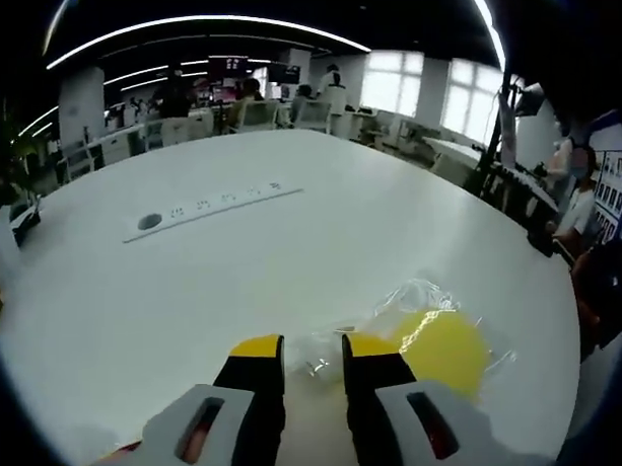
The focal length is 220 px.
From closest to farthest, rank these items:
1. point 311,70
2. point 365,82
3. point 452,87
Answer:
point 452,87, point 365,82, point 311,70

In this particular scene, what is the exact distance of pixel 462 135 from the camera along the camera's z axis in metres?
3.218

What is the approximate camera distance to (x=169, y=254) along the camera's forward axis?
199 mm

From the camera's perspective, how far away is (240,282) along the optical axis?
7.24 inches

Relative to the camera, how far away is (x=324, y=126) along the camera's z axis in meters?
2.925

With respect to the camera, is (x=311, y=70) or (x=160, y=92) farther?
(x=311, y=70)

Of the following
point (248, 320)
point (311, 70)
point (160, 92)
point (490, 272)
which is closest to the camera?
point (248, 320)

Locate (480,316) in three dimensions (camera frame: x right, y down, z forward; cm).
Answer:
(17.6, 8.6, 15.9)

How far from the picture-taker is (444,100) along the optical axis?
3215mm

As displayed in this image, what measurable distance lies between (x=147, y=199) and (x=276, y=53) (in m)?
7.171

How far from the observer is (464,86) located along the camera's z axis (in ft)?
9.013

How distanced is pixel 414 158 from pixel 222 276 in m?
4.729

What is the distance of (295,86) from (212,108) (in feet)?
4.763

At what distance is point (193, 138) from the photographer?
2.192 meters

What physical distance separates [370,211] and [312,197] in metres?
0.093

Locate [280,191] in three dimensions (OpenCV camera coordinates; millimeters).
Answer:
(-49, -66, 339)

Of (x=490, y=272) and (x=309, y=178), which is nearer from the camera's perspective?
(x=490, y=272)

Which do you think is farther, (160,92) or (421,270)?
(160,92)

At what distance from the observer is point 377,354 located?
3.08 inches

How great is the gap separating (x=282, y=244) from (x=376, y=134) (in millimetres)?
4473

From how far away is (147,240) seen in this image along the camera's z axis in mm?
212

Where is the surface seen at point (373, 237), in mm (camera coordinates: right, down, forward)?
(77, 5, 258)

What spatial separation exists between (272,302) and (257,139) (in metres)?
0.663
